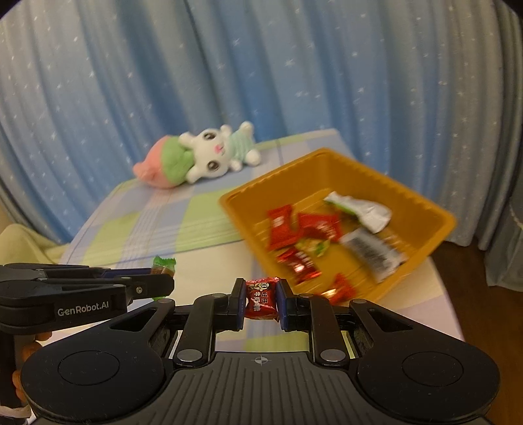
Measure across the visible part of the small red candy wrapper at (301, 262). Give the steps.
Actual span ≈ 2.8 cm
Edges: (293, 270), (309, 256)
Span in pixels = √((309 − 293)² + (270 − 256)²) = 21 px
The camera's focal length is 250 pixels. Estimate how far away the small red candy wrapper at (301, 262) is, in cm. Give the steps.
Depth = focal length × actual span ÷ span in pixels = 250 × 2.8 ÷ 21 = 33.3 cm
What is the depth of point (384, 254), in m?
0.268
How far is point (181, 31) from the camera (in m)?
0.497
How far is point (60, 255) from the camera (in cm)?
100.5
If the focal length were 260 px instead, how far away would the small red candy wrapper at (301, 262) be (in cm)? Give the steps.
Depth = focal length × actual span ÷ span in pixels = 260 × 2.8 ÷ 21 = 34.7 cm
